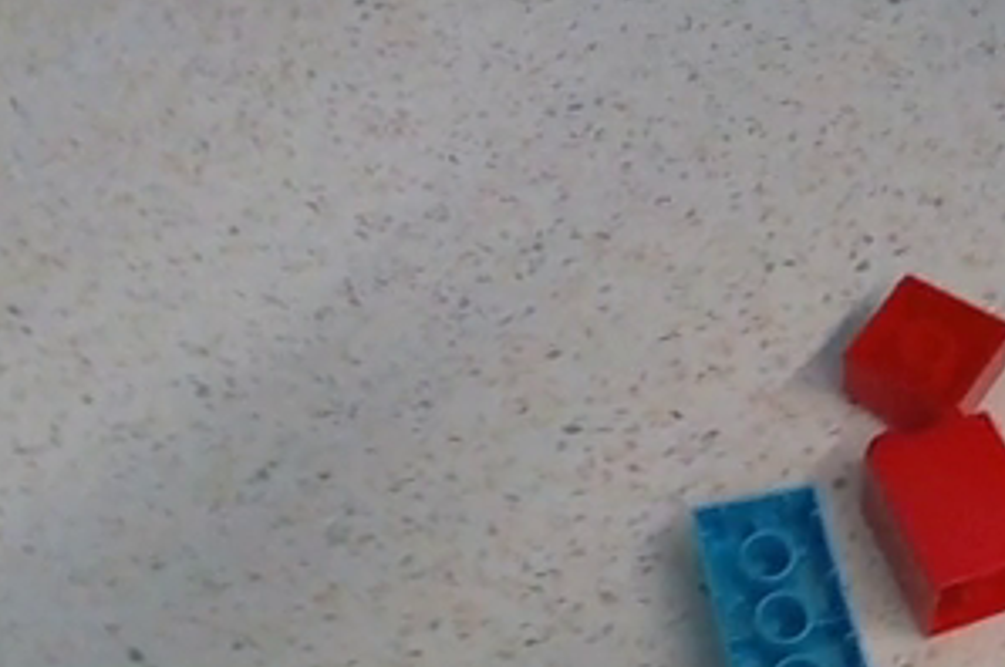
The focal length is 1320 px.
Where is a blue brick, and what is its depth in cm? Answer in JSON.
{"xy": [794, 658], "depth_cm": 30.0}
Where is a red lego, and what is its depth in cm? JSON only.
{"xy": [966, 533], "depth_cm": 29.9}
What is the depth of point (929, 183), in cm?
39.3
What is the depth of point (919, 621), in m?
0.316
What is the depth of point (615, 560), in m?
0.347
